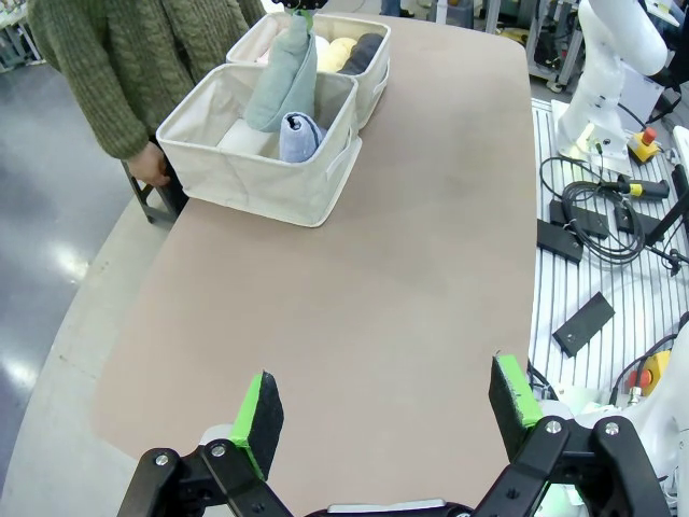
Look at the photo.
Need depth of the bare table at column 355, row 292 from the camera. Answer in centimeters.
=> 55.7 centimeters
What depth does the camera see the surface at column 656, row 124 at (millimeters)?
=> 1936 millimeters
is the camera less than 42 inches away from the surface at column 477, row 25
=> nope
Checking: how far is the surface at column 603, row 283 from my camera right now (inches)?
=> 27.3 inches
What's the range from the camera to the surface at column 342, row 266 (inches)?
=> 22.8 inches
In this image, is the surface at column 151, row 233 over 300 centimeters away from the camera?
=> nope
